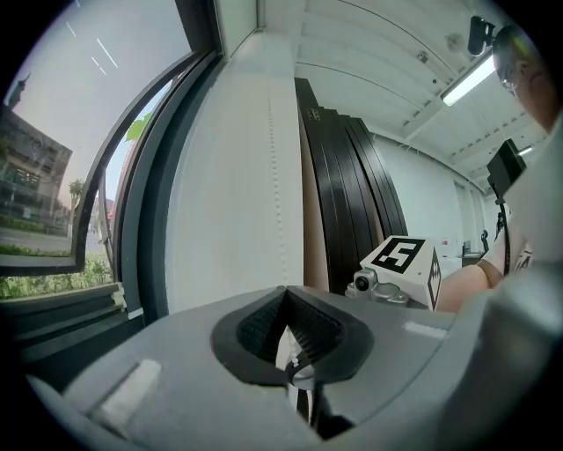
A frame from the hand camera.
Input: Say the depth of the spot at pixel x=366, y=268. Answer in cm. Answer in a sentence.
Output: The spot at pixel x=366, y=268 is at a depth of 15.4 centimetres.
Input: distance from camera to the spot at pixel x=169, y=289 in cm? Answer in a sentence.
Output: The distance from the camera to the spot at pixel x=169, y=289 is 18.4 centimetres.
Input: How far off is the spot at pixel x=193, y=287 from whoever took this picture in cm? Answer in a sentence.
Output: By my estimate, the spot at pixel x=193, y=287 is 19.1 centimetres from the camera.
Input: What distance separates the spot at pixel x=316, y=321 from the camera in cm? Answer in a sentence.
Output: The scene depth at the spot at pixel x=316, y=321 is 7.3 centimetres.
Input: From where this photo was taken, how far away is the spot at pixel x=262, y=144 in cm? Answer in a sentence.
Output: Measured from the camera, the spot at pixel x=262, y=144 is 23.8 centimetres away.
